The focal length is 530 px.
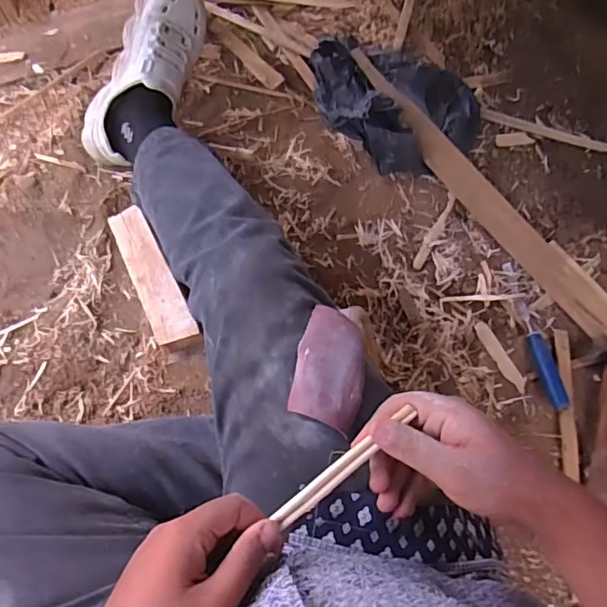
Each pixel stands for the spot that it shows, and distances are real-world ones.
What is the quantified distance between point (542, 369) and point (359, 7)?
0.781m

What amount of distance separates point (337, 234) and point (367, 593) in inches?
23.11

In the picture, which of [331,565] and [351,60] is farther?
[351,60]

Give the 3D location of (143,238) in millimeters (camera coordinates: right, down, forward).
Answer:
(-234, -95, 777)

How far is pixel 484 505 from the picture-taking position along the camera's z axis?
33.6 centimetres

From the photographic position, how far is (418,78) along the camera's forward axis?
0.901m

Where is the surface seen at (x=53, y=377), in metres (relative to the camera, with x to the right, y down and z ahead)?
(-0.338, 0.100, 0.717)

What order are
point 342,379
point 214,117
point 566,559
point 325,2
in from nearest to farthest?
point 566,559, point 342,379, point 214,117, point 325,2

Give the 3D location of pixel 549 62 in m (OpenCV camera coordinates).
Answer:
(0.472, -0.462, 1.013)

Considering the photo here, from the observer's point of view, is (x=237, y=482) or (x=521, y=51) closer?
(x=237, y=482)

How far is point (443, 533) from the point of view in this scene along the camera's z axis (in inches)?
17.24

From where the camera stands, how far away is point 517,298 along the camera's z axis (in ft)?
2.553

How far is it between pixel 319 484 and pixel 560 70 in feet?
3.222

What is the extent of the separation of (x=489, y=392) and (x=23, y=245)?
72.8 centimetres

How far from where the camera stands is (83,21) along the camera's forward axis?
3.202ft

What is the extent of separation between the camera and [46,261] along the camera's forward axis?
31.95 inches

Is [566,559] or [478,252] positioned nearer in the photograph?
[566,559]

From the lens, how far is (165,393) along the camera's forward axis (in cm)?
69.8

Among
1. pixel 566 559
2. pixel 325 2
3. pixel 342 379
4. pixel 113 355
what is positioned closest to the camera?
pixel 566 559

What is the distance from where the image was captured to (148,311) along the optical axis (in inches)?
28.84

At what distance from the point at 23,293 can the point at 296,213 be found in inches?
16.85

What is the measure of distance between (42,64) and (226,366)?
0.773 metres

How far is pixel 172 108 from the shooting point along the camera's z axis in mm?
793
